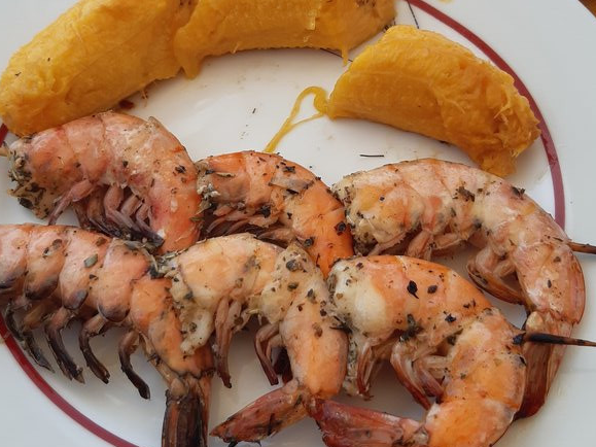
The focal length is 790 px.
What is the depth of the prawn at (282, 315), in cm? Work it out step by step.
Endpoints: (211, 237), (276, 433)
True span: about 6.0 cm
Span in the image = sqrt((276 - 211)^2 + (433 - 237)^2) = 206 px
Distance from the camera = focal length * true span / span in the image = 790 * 6.0 / 206 = 23.0 cm
